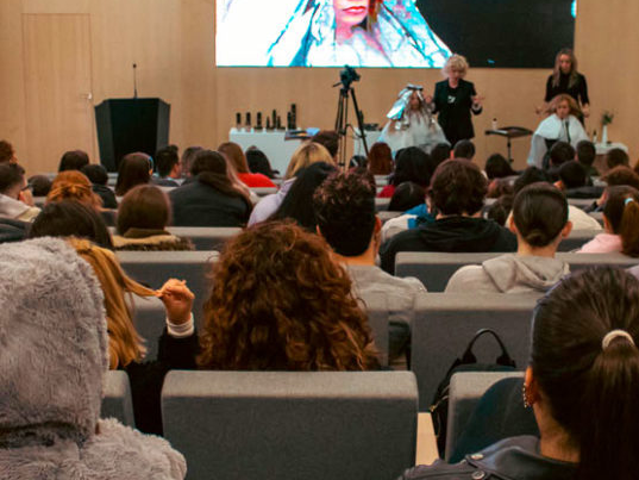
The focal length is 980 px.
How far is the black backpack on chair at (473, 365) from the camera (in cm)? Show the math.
Edges: (507, 346), (434, 434)
Physical size ≈ 30.1 cm
Apparent size = √((507 − 434)² + (434 − 346)²) = 114 px
Distance = focal length × physical size ÷ apparent size = 980 × 30.1 ÷ 114 = 258.8 cm
